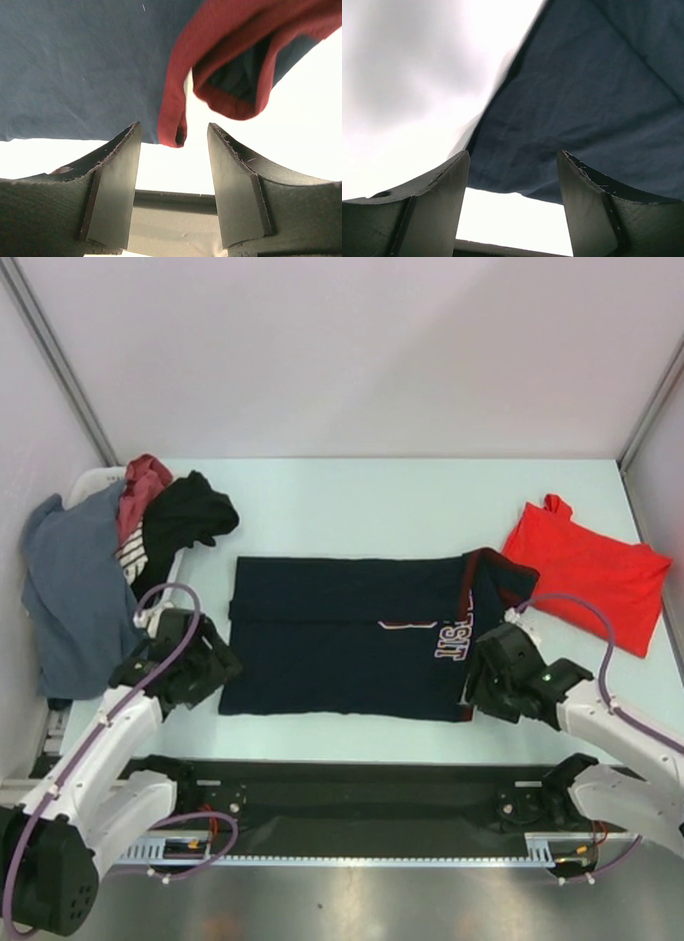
What's the camera depth reading for point (27, 123)?
A: 155 mm
B: 217 mm
C: 304 mm
B
Give me the range from the camera to the maroon trim strap @ (176, 115).
A: 308 mm
B: 631 mm
C: 151 mm
C
Please tell me the depth of point (199, 45) as seen from the camera.
A: 535 mm
B: 256 mm
C: 122 mm
C
Looking from the camera, how much further away is point (109, 90) than point (220, 174)?
A: 128 mm
B: 63 mm
B
distance from camera to point (88, 140)?
A: 139 mm
B: 475 mm
C: 209 mm
D: 315 mm
C
What's the length of the vector from the maroon trim strap @ (176, 115) to point (136, 102)?
A: 38 mm
B: 23 mm
A
State how much farther from the camera point (136, 102) is than point (173, 82).
28 mm.
What's the straight distance from point (109, 90) over to point (27, 123)?
A: 115 mm
B: 62 mm
A
